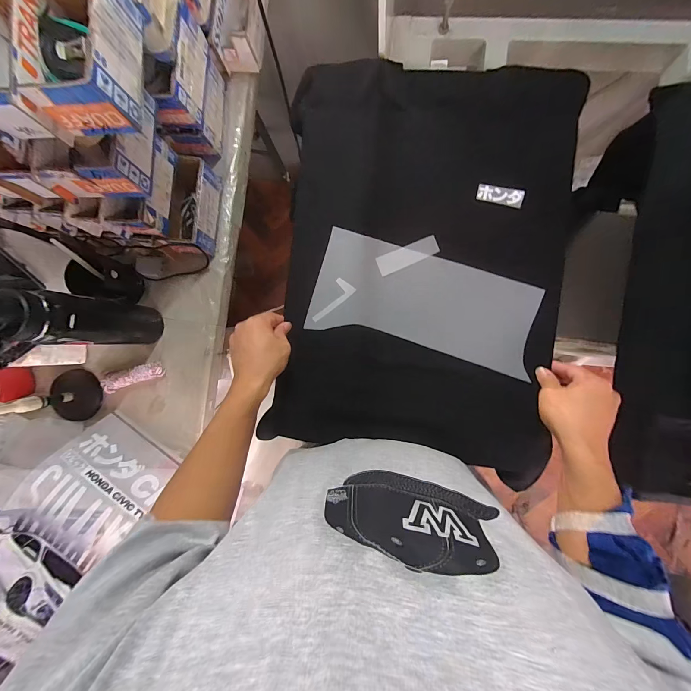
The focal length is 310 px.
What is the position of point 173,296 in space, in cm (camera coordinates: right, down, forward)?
(-35.7, -10.1, 64.5)

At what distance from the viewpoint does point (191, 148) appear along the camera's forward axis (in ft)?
2.008

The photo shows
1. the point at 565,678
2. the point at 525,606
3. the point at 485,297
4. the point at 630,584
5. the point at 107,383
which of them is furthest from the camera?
the point at 107,383

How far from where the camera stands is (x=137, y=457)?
610 millimetres

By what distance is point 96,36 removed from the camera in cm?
33.1

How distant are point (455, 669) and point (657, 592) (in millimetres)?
274

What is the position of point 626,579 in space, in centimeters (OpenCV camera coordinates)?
(26.2, 21.9, 29.1)

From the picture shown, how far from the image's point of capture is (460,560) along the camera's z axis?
8.46 inches

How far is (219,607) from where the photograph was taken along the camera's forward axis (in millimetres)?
175

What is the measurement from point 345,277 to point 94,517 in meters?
0.611

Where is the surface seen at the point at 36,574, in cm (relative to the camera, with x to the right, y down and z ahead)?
(-54.4, 40.3, 54.8)

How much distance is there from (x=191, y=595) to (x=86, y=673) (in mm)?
50

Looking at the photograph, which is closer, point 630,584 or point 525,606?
point 525,606

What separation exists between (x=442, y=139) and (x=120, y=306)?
0.654m

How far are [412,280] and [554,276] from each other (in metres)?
0.202

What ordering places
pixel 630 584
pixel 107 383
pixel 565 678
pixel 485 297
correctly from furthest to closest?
pixel 107 383 → pixel 485 297 → pixel 630 584 → pixel 565 678

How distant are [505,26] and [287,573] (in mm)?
862

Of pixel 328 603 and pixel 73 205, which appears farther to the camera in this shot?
pixel 73 205

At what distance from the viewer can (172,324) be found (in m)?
0.649

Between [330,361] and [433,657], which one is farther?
[330,361]

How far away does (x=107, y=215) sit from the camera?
505 millimetres

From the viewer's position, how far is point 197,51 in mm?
536

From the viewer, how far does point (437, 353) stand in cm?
47.7
